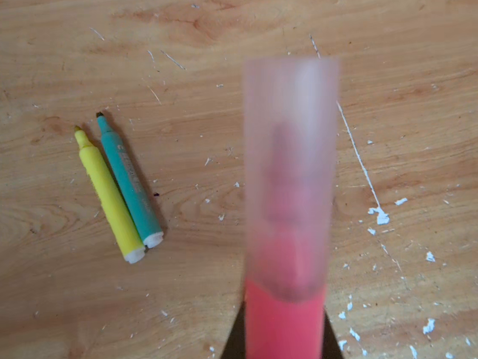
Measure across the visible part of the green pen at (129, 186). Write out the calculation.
Real span ≈ 12.3 cm
Edges: (97, 113), (156, 245)
Span in the image = √((156 − 97)² + (245 − 113)²) = 145 px
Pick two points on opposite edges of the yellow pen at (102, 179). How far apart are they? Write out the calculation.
Real span ≈ 12.1 cm
Edges: (79, 127), (137, 260)
Span in the image = √((137 − 79)² + (260 − 127)²) = 145 px
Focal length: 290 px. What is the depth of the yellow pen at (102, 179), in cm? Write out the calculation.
Depth = focal length × real span / span in the image = 290 × 12.1 / 145 = 24.2 cm
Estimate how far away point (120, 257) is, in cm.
22.4
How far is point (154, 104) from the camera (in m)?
0.27
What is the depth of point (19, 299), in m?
0.21
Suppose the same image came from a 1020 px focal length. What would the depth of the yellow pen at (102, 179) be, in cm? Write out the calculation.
Depth = focal length × real span / span in the image = 1020 × 12.1 / 145 = 85.1 cm
